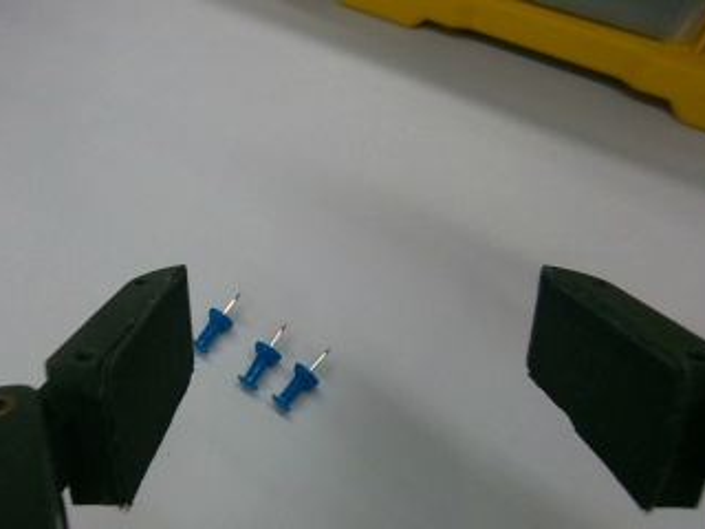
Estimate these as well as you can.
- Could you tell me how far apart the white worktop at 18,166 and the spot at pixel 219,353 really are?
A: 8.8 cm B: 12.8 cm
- B
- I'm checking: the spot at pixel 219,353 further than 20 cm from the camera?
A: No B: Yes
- A
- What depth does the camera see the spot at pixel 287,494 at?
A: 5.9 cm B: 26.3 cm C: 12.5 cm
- C
